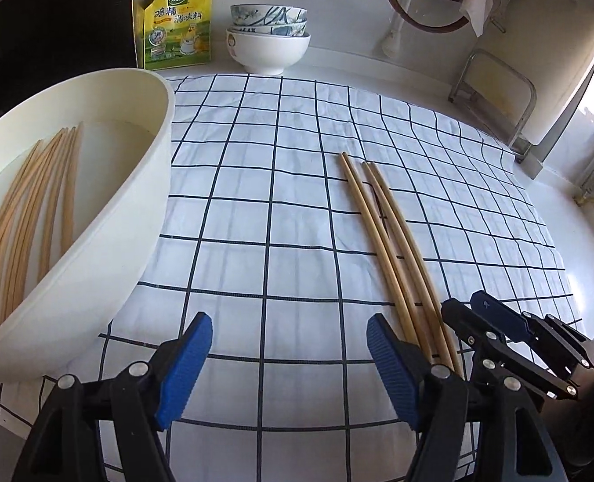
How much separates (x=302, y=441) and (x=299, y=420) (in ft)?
0.04

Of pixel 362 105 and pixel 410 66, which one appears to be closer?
pixel 362 105

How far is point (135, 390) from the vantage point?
60 mm

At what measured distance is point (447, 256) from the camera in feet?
0.67

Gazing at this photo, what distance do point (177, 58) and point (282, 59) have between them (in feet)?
0.64

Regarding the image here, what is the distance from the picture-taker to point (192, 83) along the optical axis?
303 mm

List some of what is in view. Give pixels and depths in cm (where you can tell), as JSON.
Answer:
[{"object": "large cream basin", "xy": [128, 234], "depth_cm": 10.4}, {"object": "yellow seasoning pouch", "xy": [176, 25]}]

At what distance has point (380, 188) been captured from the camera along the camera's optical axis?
0.759ft

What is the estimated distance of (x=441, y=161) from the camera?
0.979ft

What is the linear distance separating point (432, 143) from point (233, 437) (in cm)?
38.8

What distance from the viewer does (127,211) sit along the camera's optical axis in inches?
3.76

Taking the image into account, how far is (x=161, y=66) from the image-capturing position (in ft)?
1.18

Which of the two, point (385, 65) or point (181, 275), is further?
point (385, 65)

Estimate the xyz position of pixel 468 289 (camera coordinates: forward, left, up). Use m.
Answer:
(0.187, -0.142, -0.039)

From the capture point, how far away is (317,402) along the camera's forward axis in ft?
0.41

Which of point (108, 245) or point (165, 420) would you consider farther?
point (108, 245)

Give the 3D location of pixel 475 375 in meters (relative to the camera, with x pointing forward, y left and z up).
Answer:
(0.088, -0.079, -0.058)

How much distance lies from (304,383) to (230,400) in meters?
0.04
